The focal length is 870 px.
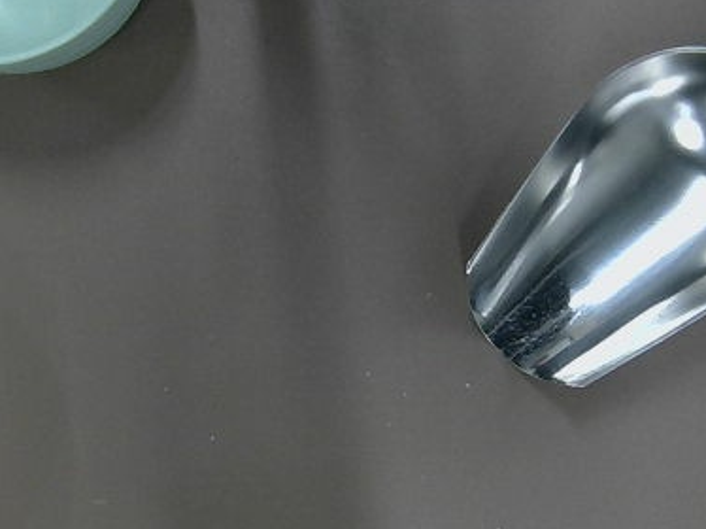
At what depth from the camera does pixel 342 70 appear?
15.74 inches

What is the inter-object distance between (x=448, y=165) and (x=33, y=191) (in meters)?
0.191

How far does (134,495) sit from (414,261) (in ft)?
0.532

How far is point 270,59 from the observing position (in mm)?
404

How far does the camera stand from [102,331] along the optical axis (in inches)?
15.57

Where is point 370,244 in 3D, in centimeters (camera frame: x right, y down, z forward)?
(0.8, -0.9, 38.8)

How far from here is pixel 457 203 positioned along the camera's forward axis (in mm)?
387

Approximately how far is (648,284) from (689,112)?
0.071 metres

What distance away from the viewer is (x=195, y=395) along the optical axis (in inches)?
15.24

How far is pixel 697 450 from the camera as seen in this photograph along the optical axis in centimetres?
36.2

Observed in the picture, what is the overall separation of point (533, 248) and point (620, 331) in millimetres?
49

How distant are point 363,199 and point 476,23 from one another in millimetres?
93

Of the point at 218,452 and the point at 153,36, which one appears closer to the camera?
the point at 218,452

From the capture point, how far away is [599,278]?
0.358m

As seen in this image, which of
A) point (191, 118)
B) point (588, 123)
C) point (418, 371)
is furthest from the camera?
point (191, 118)

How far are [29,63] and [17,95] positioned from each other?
0.052 meters

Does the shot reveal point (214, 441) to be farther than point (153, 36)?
No

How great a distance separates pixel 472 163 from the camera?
0.388m

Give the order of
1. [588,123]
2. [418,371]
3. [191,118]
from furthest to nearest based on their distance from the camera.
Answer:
[191,118]
[418,371]
[588,123]

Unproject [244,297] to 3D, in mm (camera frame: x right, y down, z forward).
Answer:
(-49, 15, 391)

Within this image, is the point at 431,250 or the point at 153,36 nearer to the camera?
the point at 431,250

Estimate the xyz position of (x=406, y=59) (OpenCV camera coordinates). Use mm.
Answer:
(24, -91, 397)

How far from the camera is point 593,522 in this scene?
1.191 ft
